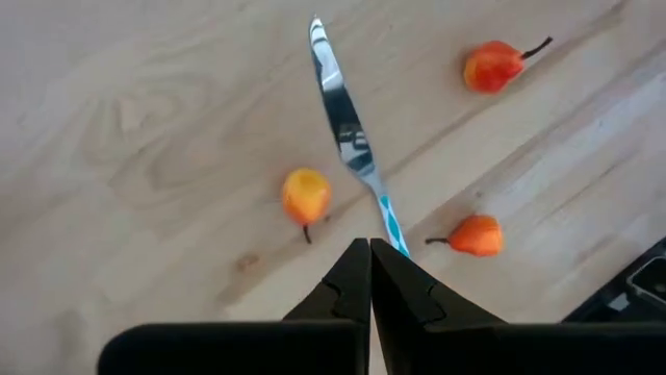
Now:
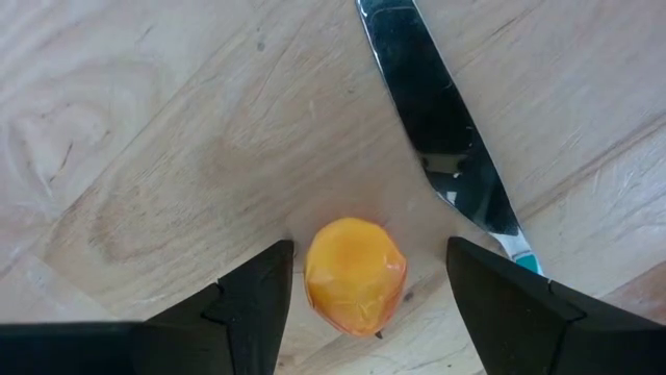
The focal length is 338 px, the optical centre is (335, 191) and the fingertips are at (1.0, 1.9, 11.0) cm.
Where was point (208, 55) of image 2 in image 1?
[243, 79]
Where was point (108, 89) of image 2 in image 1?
[182, 88]
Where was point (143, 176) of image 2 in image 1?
[190, 137]
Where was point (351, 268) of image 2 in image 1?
[305, 187]
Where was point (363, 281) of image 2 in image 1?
[311, 193]
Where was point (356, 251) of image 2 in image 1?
[308, 180]
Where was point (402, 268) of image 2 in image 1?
[326, 193]
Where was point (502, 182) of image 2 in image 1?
[371, 158]
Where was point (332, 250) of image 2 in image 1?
[297, 179]
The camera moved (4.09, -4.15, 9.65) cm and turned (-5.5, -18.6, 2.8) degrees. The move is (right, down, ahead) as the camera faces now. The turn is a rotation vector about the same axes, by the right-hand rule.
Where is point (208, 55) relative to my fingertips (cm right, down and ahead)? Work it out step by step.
In image 1: (243, 79)
Lens distortion: small
Corrected for the turn = (243, 79) rotated by (5.5, 18.6, -2.8) degrees = (348, 48)
Parallax in x = 348 − 208 = 140 px
Pixels from centre = 348 − 335 = 13 px
Depth = (focal length × move right − pixels from centre × move ahead) / parallax = (338 × 4.09 − 13 × 9.65) / 140 = (1382.42 − 125.45) / 140 = 1256.97 / 140 = 9.0 cm
Right of the camera = (x − centre x) × depth / focal length = (208 − 335) × 9.0 / 338 = -3.4 cm
Down from the camera = (y − centre y) × depth / focal length = (55 − 191) × 9.0 / 338 = -3.6 cm
Offset = (right, down, depth) − fingertips = (-3.4, -3.6, 9.0) − (1.0, 1.9, 11.0) = (-4.4, -5.5, -2.0) cm
Would the fingertips close on that exact spot? no
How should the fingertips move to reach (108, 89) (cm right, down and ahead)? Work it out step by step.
In image 1: (182, 88)
Lens distortion: small
Corrected for the turn = (182, 88) rotated by (5.5, 18.6, -2.8) degrees = (293, 67)
Parallax in x = 293 − 108 = 185 px
Pixels from centre = 293 − 335 = -42 px
Depth = (focal length × move right − pixels from centre × move ahead) / parallax = (338 × 4.09 − (-42) × 9.65) / 185 = (1382.42 − (-405.3)) / 185 = 1787.72 / 185 = 9.7 cm
Right of the camera = (x − centre x) × depth / focal length = (108 − 335) × 9.7 / 338 = -6.5 cm
Down from the camera = (y − centre y) × depth / focal length = (89 − 191) × 9.7 / 338 = -2.9 cm
Offset = (right, down, depth) − fingertips = (-6.5, -2.9, 9.7) − (1.0, 1.9, 11.0) = (-7.5, -4.8, -1.3) cm
Would the fingertips close on that exact spot? no
